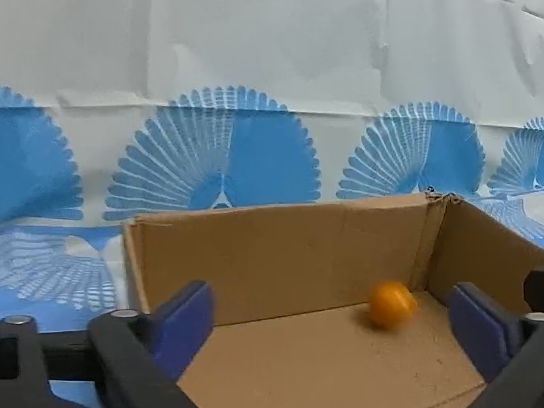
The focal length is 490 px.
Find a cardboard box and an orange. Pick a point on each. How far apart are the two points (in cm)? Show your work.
Cardboard box: at (291, 352), depth ≈ 36.1 cm
Orange: at (394, 307), depth ≈ 39.6 cm
Gap across the image ≈ 8.7 cm
Depth gap = 39.6 - 36.1 = 3.5 cm
Total distance = sqrt(gap across the image^2 + depth gap^2) = sqrt(8.7^2 + 3.5^2) = 9.4 cm
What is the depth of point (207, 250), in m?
0.345
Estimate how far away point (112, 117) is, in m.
0.492
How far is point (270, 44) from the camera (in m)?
0.580
